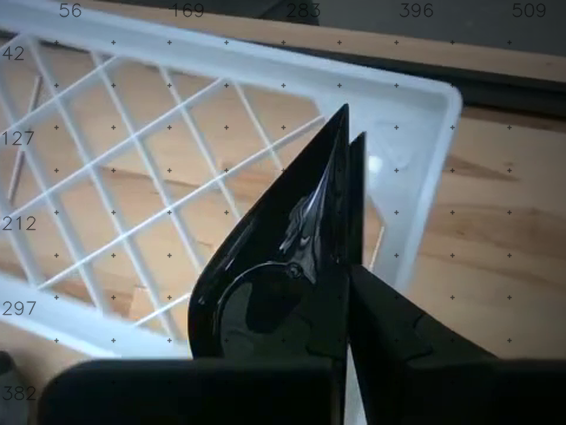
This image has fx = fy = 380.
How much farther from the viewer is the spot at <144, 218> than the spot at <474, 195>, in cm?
Close to 5.6 centimetres.
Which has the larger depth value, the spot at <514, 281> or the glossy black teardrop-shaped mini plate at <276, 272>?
The spot at <514, 281>, it's more distant.
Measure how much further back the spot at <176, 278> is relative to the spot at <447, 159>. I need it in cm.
Looks like 4.5 centimetres.
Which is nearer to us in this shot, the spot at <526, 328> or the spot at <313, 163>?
The spot at <313, 163>.
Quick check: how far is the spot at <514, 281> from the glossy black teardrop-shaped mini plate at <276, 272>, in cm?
About 22.4 centimetres apart.
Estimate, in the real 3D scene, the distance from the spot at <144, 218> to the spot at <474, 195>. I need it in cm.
My estimate is 25.3 centimetres.
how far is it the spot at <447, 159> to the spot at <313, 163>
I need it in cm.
That's roughly 19.1 centimetres.
